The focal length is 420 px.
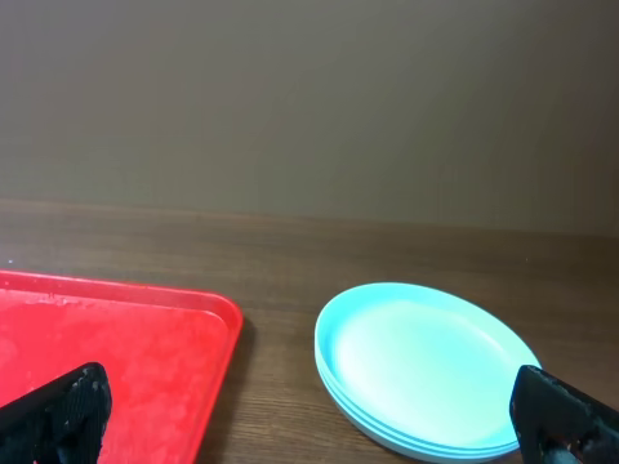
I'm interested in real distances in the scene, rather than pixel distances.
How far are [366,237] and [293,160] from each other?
149 mm

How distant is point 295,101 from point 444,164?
0.22m

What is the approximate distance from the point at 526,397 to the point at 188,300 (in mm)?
358

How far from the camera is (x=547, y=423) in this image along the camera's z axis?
81 mm

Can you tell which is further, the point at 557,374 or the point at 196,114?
the point at 196,114

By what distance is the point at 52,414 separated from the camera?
0.07 metres

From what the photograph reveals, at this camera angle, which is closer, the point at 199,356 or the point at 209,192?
the point at 199,356

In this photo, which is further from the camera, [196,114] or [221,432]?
[196,114]

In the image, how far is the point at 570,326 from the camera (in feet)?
1.39

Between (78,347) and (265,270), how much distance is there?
0.20m

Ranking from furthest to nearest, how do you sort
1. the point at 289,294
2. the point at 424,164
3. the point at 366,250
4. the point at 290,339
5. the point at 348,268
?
the point at 424,164
the point at 366,250
the point at 348,268
the point at 289,294
the point at 290,339

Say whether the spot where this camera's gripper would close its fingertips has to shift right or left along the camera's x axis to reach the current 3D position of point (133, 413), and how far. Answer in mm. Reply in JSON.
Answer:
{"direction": "left", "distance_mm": 125}

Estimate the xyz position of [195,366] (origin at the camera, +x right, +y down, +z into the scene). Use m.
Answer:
(-0.093, 0.110, 0.340)

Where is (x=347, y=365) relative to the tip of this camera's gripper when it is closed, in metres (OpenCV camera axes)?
(0.031, 0.075, 0.248)

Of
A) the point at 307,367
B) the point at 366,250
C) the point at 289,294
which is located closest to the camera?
the point at 307,367

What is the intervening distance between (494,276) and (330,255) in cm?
19.9

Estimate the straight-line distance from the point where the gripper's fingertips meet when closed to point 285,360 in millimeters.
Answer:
272

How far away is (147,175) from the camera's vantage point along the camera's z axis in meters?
0.61

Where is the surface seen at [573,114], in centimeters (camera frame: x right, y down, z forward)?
(35.2, -15.7, 55.2)

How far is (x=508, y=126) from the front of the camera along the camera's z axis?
561mm

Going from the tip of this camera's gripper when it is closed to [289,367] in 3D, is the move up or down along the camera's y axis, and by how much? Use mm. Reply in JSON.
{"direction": "down", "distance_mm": 78}

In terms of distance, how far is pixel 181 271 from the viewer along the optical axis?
470 mm

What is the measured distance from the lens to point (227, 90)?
55.2 centimetres

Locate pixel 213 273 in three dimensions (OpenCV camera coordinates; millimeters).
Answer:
(-107, 47, 468)

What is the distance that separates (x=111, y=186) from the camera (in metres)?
0.61

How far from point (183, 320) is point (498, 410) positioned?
0.28m

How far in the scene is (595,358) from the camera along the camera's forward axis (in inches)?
15.01
